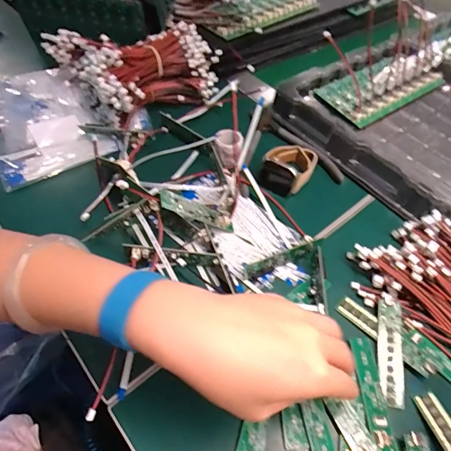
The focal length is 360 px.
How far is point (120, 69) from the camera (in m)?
0.416
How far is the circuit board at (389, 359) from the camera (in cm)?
28.9
